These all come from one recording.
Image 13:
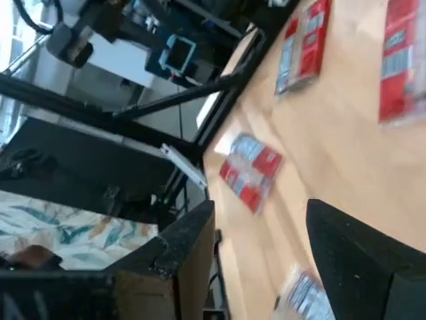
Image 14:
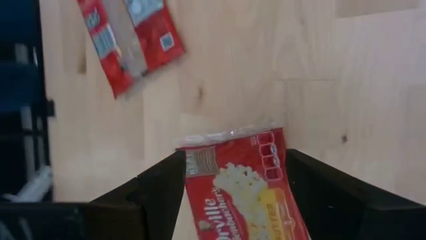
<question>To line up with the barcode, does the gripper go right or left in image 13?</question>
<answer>right</answer>
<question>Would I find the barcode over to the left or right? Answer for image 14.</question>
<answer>left</answer>
